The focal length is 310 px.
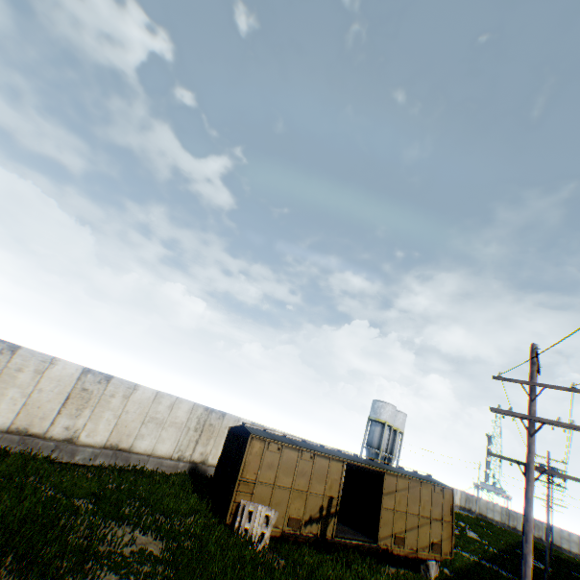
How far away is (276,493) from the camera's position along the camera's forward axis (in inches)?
517

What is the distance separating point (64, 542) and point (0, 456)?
5468mm

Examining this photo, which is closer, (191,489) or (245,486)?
(245,486)

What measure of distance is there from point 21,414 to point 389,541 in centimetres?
1700

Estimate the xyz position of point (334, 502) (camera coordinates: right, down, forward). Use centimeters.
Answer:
(207, 984, 1414)

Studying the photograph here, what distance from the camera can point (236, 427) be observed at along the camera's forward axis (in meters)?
15.3

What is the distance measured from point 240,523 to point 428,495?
10.7 meters

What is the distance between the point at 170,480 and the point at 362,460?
9485mm

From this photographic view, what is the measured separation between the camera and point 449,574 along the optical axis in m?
16.6

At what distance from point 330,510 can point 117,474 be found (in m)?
9.35

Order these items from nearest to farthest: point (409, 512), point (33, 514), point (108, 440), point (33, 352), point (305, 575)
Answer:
point (33, 514) → point (305, 575) → point (33, 352) → point (108, 440) → point (409, 512)

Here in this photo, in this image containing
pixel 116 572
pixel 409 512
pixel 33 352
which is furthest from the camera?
pixel 409 512

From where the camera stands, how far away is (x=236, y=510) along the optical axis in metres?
12.3

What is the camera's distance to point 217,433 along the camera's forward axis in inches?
729

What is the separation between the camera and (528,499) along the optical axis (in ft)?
29.1

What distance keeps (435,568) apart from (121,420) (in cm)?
1749

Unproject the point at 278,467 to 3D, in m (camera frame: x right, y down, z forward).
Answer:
(-0.47, 7.78, 13.43)

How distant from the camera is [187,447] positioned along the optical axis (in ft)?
55.9

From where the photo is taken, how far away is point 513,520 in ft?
188

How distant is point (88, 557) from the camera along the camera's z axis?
7555 millimetres

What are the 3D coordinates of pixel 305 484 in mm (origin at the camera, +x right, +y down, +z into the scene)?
(723, 8769, 13786)

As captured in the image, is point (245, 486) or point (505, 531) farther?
point (505, 531)

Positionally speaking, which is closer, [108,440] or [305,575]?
[305,575]
